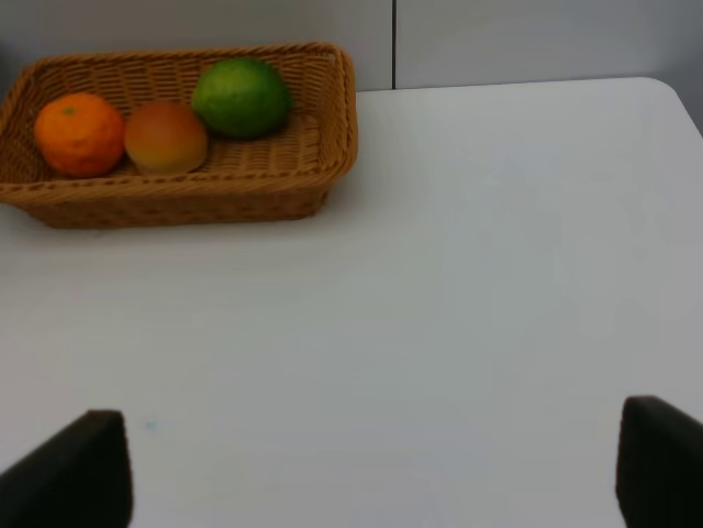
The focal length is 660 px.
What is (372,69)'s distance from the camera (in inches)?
25.22

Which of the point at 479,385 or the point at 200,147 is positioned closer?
the point at 479,385

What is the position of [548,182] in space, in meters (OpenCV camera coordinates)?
(0.166, -0.073, 0.556)

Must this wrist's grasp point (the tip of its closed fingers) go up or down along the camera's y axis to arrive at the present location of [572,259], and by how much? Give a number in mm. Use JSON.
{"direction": "up", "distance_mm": 38}

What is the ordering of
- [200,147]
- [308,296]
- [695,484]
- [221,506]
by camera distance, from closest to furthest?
1. [695,484]
2. [221,506]
3. [308,296]
4. [200,147]

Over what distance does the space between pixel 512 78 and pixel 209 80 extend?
29.1 cm

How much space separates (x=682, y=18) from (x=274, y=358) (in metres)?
0.475

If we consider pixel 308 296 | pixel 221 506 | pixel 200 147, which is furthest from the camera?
pixel 200 147

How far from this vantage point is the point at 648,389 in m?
0.418

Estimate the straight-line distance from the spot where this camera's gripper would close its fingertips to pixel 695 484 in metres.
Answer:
0.051

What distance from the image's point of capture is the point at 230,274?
50.8 centimetres

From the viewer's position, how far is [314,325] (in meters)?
0.470

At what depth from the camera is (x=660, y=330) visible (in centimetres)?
44.7

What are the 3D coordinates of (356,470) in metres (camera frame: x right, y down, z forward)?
(0.004, 0.119, 0.394)

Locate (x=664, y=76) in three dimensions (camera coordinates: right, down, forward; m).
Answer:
(0.304, -0.186, 0.647)

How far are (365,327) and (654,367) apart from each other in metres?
0.189

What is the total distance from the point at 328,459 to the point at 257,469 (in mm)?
43

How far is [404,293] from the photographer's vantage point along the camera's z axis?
0.484m

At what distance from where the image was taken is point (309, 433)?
41.2 centimetres

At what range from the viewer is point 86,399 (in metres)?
0.440

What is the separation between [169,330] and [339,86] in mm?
248

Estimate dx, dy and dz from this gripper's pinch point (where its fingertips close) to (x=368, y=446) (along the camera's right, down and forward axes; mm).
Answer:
(7, 77, 284)

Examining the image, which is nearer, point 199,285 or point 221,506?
point 221,506

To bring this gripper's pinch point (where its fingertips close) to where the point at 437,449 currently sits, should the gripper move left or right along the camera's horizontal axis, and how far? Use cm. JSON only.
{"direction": "right", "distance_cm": 4.8}

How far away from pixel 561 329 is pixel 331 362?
0.159m

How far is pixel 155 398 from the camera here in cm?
43.7
